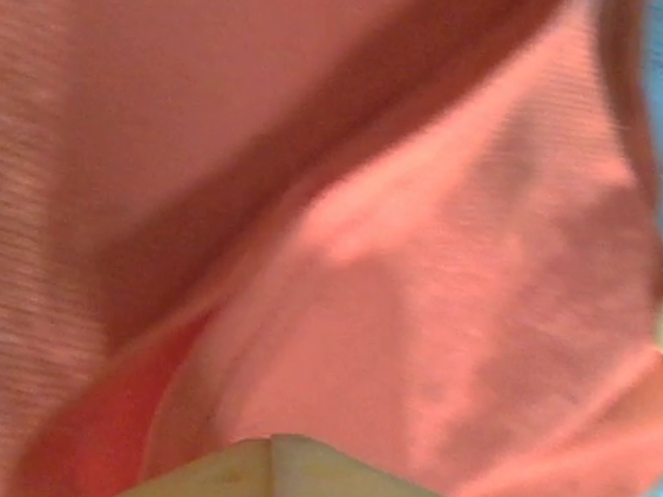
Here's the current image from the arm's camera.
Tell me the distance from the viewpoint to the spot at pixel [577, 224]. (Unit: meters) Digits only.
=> 0.169
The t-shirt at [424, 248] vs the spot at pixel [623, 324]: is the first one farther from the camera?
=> no
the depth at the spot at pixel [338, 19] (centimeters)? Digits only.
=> 11.4
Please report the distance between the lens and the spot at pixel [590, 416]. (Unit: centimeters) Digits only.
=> 18.9
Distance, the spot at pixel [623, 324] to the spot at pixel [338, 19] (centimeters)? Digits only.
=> 11.7
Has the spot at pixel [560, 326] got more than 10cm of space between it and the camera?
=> yes
